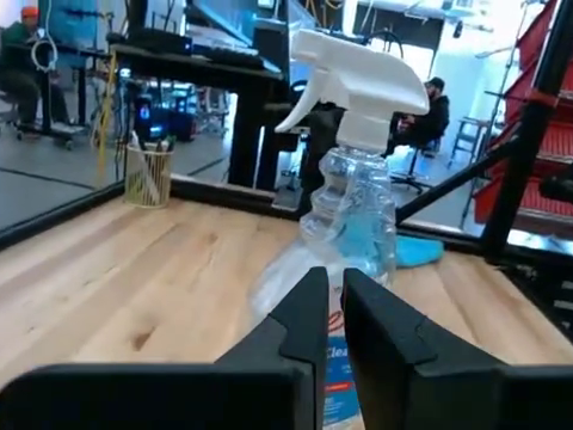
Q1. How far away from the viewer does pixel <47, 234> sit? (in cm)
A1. Approx. 55.0cm

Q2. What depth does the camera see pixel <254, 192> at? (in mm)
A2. Approx. 835mm

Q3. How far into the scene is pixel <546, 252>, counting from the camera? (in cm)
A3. Approx. 76.1cm

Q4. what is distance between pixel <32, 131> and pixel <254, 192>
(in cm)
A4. Approx. 434.8cm

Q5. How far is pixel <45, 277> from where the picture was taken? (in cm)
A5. Approx. 44.7cm

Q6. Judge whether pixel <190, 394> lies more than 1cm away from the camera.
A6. Yes

